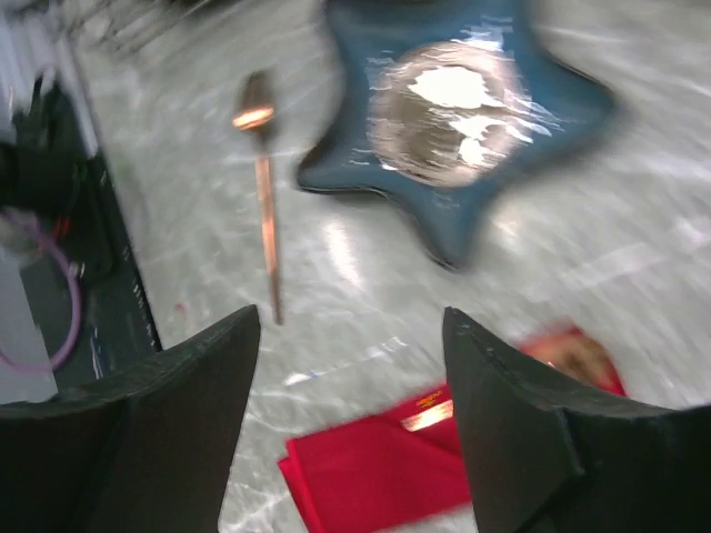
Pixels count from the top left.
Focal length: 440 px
Q: Can you see if the shiny copper metal spoon located at <256, 104> is left of the fingertips?
A: yes
Q: How deep is the shiny copper metal spoon located at <256, 104> relative to the fingertips, in the gripper's pointing direction, in m? Roughly is fine. Number only.
A: 0.25
